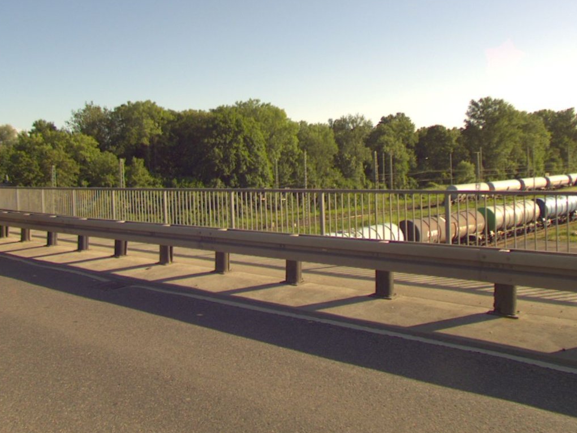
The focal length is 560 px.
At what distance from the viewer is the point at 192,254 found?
31.9ft

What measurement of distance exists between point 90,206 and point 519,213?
38.2 feet

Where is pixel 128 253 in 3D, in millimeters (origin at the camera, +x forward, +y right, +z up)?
(10065, -2897, -644)

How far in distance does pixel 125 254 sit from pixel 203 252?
4.68ft

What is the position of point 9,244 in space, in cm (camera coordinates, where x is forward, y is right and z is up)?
(1217, -620, -62)

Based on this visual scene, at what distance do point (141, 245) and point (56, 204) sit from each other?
302 inches

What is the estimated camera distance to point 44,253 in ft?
35.4

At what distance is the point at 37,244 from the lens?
1190 cm

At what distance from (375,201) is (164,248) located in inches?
140

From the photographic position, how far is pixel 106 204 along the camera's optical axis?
50.8ft

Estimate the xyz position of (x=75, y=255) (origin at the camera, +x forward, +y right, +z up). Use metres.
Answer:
(10.32, -3.98, -0.71)

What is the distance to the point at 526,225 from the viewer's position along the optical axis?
8.21m

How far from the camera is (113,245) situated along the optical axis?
11.3 meters

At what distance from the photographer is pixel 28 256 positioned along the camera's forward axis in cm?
1073

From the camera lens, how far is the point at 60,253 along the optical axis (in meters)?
10.5

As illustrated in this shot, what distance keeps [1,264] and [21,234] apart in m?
2.39

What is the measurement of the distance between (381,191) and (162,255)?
392 centimetres

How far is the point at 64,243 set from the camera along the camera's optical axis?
11.9 meters
